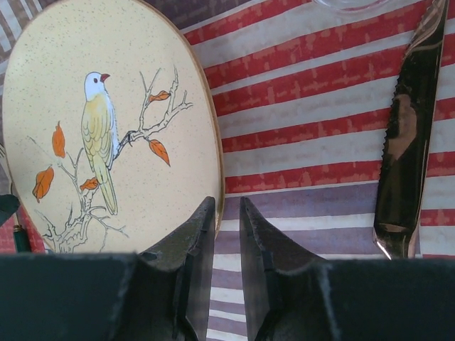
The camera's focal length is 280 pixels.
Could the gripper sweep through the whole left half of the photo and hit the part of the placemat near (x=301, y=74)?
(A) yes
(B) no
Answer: B
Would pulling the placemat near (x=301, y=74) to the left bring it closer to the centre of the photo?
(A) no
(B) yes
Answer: B
